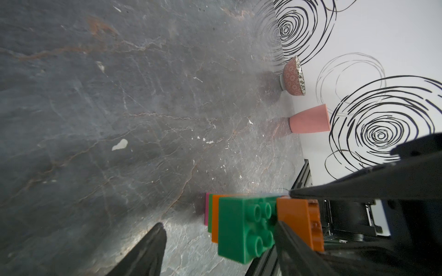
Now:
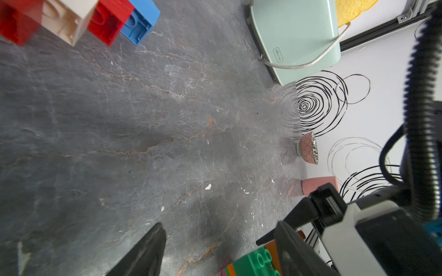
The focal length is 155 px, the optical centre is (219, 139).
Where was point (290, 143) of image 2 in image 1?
[271, 75]
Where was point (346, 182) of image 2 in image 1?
[336, 109]
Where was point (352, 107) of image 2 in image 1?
[342, 15]
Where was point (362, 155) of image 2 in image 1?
[353, 74]
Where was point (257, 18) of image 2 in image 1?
out of view
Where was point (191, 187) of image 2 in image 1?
[68, 151]
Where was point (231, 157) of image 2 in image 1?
[169, 93]
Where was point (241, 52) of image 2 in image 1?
out of view
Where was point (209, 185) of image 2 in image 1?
[122, 141]
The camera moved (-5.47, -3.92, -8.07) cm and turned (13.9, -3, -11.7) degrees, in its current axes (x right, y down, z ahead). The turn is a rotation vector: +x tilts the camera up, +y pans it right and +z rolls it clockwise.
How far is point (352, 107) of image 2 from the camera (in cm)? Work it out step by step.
Same point in image 1: (342, 15)
Lens distortion: small, but non-square pixels can throw off triangulation
Depth by eye ≈ 65.2 cm
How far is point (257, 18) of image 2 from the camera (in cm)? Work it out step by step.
Same point in image 1: out of view, so can't triangulate
Depth by eye ≈ 34.9 cm
